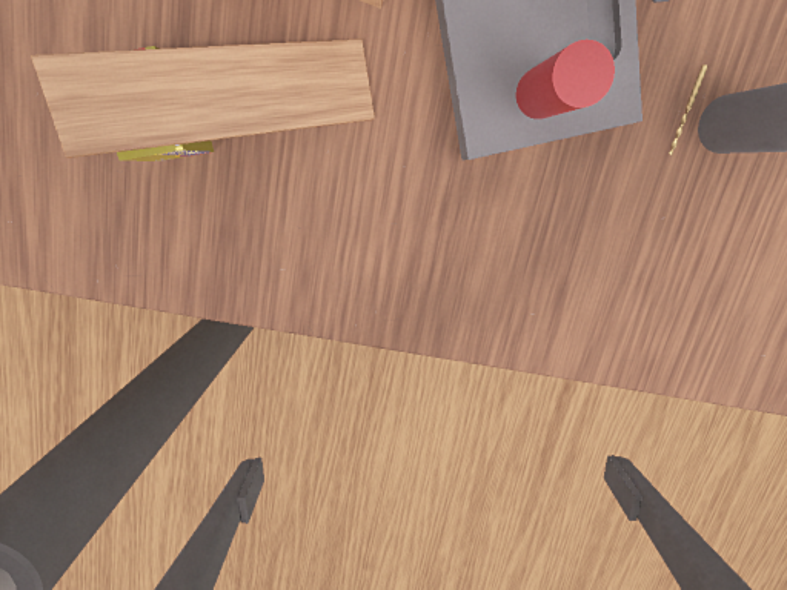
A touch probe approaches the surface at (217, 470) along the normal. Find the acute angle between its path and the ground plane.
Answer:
Approximately 90 degrees.
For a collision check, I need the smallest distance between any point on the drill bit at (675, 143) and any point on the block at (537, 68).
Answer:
Approximately 3.5cm.
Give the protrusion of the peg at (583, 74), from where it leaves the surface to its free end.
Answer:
Approximately 6.1cm.
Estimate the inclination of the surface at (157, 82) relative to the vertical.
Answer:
Approximately 65 degrees.
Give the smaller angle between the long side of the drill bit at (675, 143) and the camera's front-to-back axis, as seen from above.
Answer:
Approximately 18 degrees.
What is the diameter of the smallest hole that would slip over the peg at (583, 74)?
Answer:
Approximately 2.9cm.
